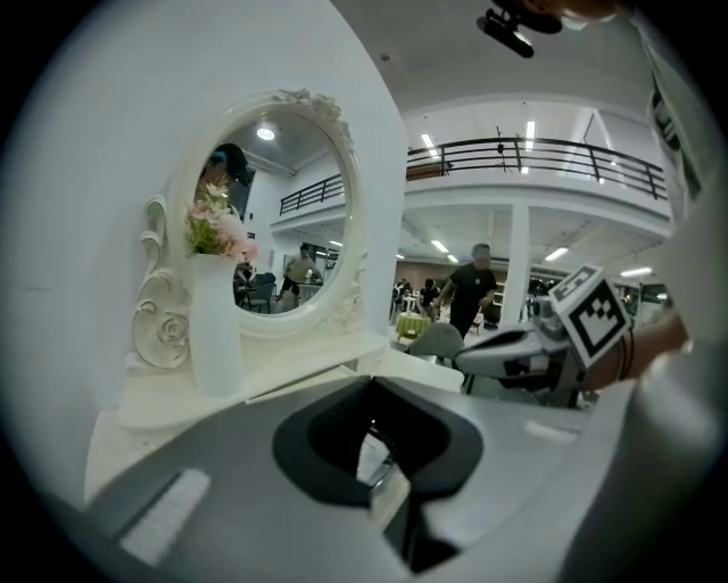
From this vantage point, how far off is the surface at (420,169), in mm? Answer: 3125 mm
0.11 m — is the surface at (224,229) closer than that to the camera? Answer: Nope
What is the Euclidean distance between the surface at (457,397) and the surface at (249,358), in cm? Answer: 45.6 cm
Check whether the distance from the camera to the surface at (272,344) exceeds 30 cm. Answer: Yep
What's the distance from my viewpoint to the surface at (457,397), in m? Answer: 0.067 m
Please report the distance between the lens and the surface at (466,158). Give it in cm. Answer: 251.7 cm
